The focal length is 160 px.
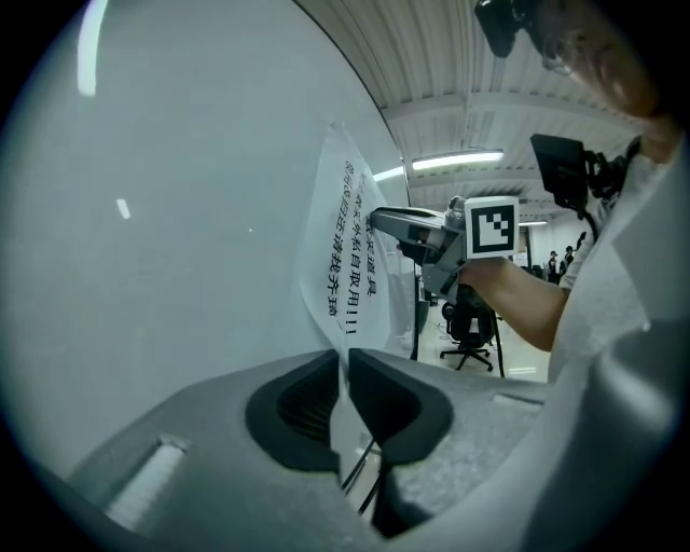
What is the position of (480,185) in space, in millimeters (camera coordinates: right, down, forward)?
(2911, -1894, 2654)

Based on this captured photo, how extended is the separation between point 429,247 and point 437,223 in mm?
33

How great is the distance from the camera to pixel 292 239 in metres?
0.11

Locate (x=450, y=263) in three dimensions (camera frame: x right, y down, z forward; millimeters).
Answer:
(137, -13, 191)

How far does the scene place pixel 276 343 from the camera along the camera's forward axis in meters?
0.09

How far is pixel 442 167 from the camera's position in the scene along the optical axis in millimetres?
2333

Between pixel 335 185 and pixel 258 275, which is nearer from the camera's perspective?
pixel 258 275

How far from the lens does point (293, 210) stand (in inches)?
4.37

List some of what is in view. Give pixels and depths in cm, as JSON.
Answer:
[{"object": "paper", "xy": [335, 258], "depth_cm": 15.5}]

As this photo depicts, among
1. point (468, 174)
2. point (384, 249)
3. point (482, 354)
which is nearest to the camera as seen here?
point (384, 249)

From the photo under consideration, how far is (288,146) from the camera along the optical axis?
104 millimetres

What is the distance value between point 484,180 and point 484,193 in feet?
2.40

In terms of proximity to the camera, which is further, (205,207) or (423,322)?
(423,322)

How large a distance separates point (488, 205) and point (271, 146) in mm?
212

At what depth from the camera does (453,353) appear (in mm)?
1670

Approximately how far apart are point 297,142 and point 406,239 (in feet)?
0.58

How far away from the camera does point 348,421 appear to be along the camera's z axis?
164 mm

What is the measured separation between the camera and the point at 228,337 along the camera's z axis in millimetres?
69
